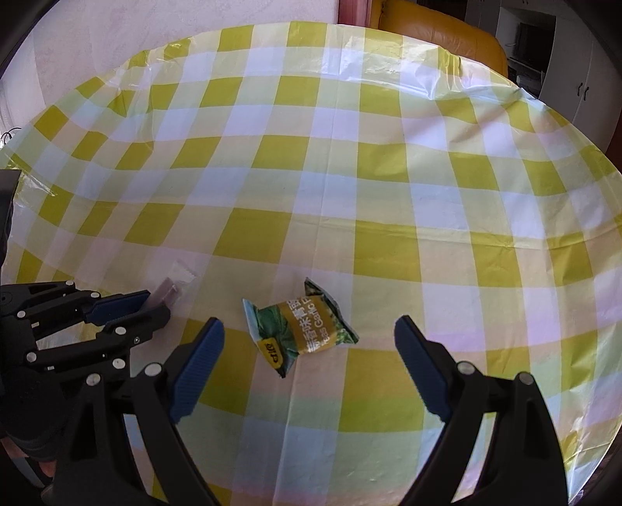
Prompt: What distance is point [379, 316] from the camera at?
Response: The camera is 158 millimetres from point [379, 316].

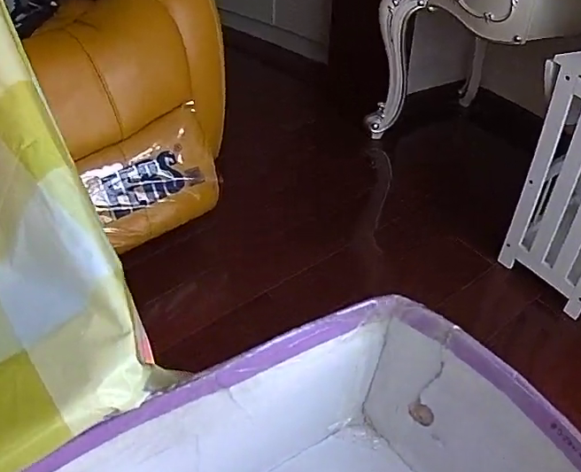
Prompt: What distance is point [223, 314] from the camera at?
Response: The camera is 1015 millimetres from point [223, 314].

